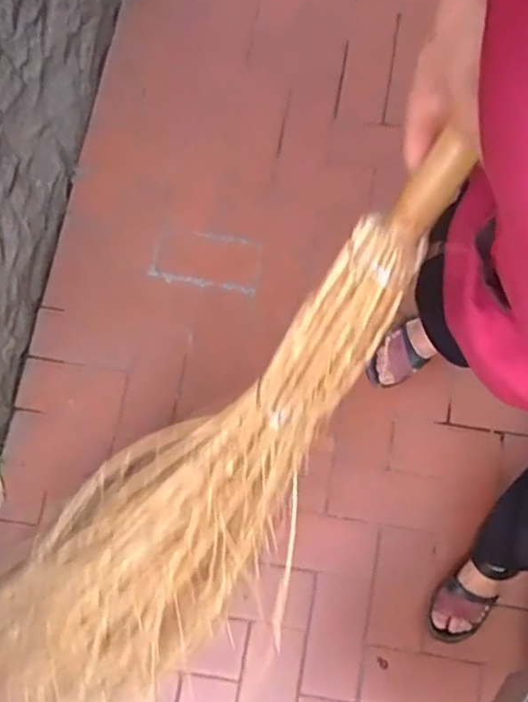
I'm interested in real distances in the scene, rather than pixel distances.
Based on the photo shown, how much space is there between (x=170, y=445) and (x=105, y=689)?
0.296 m

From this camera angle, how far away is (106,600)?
27.90 inches

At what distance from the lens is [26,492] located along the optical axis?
3.847 feet

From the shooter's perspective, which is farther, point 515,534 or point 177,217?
point 177,217

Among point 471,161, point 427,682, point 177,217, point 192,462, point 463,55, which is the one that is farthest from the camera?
point 177,217

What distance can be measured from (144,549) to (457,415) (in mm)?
694

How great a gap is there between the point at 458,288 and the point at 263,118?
0.965 meters

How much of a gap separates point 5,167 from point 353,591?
879 mm

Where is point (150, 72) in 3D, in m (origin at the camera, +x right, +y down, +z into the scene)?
(-0.223, -0.554, 1.319)

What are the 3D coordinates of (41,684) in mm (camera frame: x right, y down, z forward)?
(-261, 395, 776)

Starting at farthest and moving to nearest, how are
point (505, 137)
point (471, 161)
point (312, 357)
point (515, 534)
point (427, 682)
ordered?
point (427, 682) → point (515, 534) → point (312, 357) → point (471, 161) → point (505, 137)

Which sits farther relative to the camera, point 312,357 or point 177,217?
point 177,217

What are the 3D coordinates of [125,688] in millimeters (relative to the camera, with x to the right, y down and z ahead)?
(-154, 380, 735)

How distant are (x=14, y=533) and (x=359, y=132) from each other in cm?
98.8

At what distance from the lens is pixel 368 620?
108.3 cm

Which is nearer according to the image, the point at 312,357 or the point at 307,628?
the point at 312,357

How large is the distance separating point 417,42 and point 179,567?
114.7 cm

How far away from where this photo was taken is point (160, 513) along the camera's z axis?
0.667 metres

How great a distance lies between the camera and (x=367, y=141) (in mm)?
1294

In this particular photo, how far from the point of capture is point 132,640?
28.57 inches

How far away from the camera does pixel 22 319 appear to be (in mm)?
1158

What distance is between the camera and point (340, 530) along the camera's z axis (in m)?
1.124

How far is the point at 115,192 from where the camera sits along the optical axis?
4.305 feet
